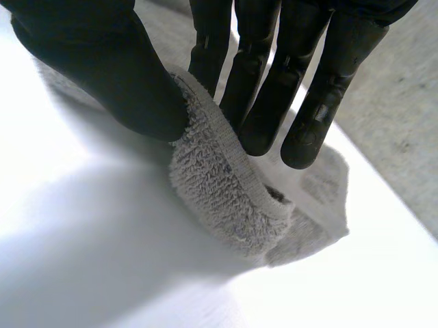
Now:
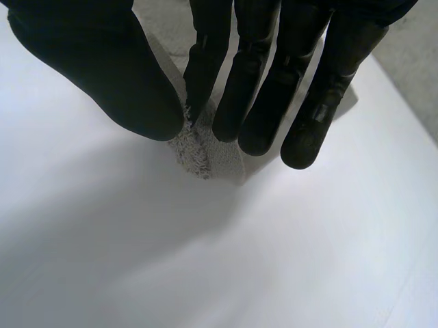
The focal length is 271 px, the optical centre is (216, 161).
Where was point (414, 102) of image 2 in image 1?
[430, 223]
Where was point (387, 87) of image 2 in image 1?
[400, 207]
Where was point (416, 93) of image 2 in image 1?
[430, 215]
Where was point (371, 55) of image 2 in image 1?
[378, 173]
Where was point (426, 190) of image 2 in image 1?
out of view
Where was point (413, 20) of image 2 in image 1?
[414, 145]
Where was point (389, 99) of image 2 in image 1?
[405, 221]
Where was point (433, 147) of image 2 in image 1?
out of view
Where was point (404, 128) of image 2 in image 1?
[430, 254]
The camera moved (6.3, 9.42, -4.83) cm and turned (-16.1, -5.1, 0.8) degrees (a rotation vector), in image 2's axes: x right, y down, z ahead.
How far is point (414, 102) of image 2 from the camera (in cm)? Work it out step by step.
In image 1: (430, 223)
Lens distortion: small
Without the rotation = (430, 223) rotated by (16.1, 5.1, -0.8) degrees = (467, 144)
Parallax in x = 467 − 414 = 53 px
Pixels from centre = 467 − 216 = 251 px
Depth = (focal length × move right − pixels from centre × move ahead) / parallax = (271 × 6.3 − 251 × (-4.83)) / 53 = (1707.3 − (-1212.33)) / 53 = 2919.63 / 53 = 55.1 cm
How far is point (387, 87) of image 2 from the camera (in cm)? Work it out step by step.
In image 1: (400, 207)
Lens distortion: small
Without the rotation = (400, 207) rotated by (16.1, 5.1, -0.8) degrees = (436, 128)
Parallax in x = 436 − 387 = 49 px
Pixels from centre = 436 − 216 = 220 px
Depth = (focal length × move right − pixels from centre × move ahead) / parallax = (271 × 6.3 − 220 × (-4.83)) / 49 = (1707.3 − (-1062.6)) / 49 = 2769.9 / 49 = 56.5 cm
